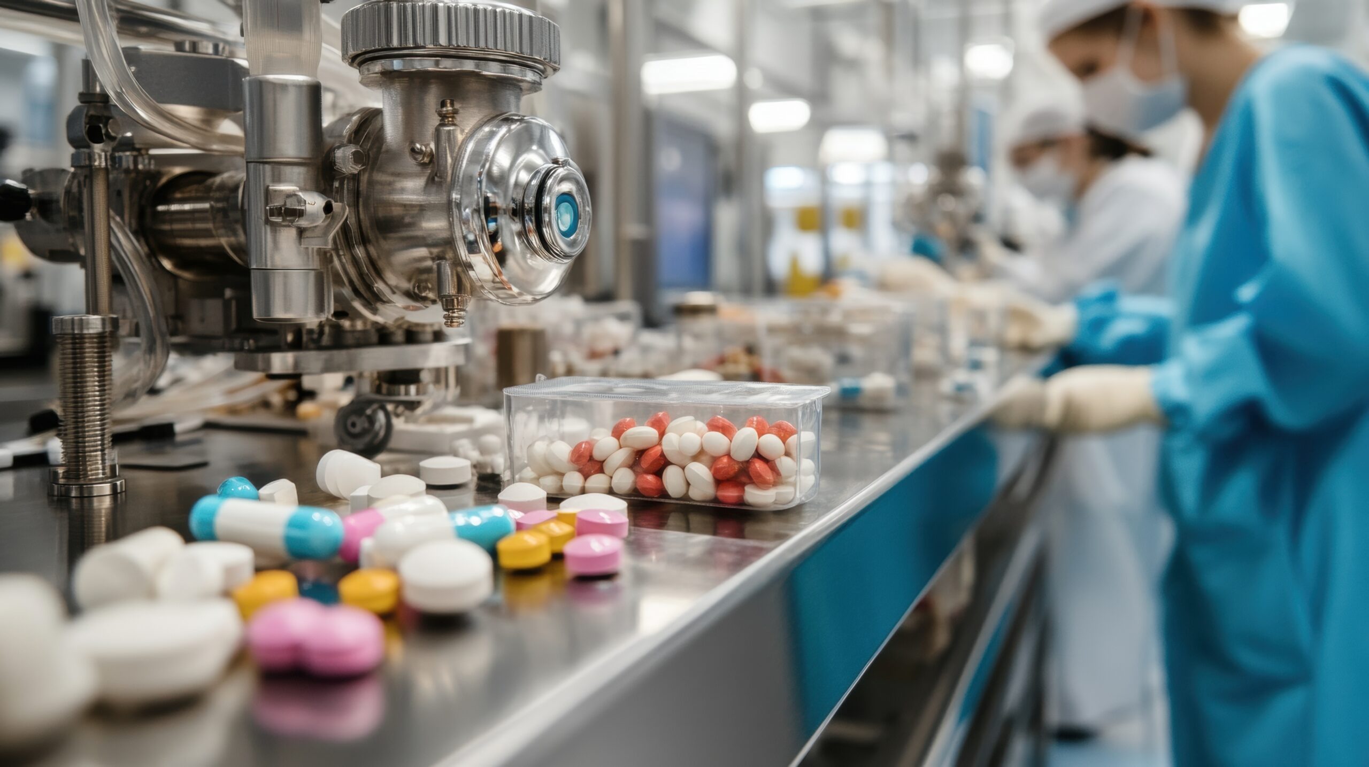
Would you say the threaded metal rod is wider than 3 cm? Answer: No.
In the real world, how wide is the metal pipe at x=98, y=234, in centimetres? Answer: 0.9
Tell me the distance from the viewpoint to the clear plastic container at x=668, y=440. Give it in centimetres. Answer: 42.9
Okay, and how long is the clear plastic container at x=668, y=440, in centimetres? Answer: 11.5
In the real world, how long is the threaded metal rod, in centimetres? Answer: 6.7
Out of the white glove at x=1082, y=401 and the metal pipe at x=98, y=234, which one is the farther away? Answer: white glove
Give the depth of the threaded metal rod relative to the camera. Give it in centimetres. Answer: 42.9
